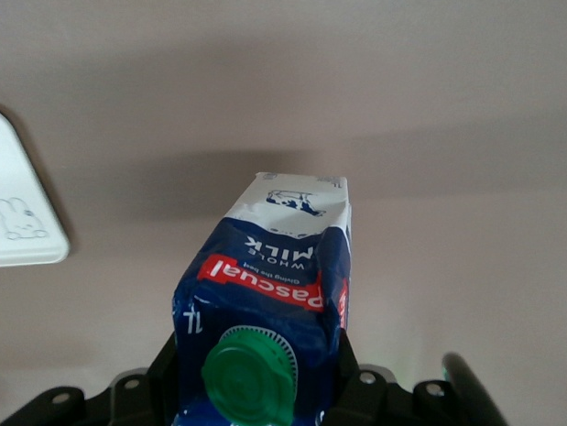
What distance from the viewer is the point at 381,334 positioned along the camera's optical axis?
557 mm

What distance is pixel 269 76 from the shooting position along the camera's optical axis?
372 mm

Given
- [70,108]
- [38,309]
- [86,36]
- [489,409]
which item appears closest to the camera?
[489,409]

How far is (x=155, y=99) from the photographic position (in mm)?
387

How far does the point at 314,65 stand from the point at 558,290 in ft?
1.52

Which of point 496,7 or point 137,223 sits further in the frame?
point 137,223

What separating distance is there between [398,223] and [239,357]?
14.82 inches

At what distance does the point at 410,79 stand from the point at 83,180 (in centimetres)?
40.1

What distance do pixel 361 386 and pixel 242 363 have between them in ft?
0.13

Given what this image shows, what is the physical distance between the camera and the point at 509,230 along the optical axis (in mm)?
453

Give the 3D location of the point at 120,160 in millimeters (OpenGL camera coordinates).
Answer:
(-197, 63, -425)

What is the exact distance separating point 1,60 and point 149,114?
0.16 m

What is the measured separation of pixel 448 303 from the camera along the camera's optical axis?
51.9 cm

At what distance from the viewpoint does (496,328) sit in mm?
541

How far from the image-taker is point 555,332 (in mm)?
541

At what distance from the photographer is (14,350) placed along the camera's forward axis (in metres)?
0.61

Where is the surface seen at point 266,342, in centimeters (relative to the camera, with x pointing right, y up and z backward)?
(-0.6, -4.4, -12.0)

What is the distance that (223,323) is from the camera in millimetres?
126

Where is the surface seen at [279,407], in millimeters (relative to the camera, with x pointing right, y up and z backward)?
(-1, -66, -120)

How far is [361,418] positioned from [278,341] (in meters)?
0.04

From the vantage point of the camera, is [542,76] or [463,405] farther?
[542,76]

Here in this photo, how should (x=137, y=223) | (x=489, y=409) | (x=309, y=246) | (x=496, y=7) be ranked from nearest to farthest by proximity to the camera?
(x=489, y=409)
(x=309, y=246)
(x=496, y=7)
(x=137, y=223)

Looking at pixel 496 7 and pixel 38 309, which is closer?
pixel 496 7
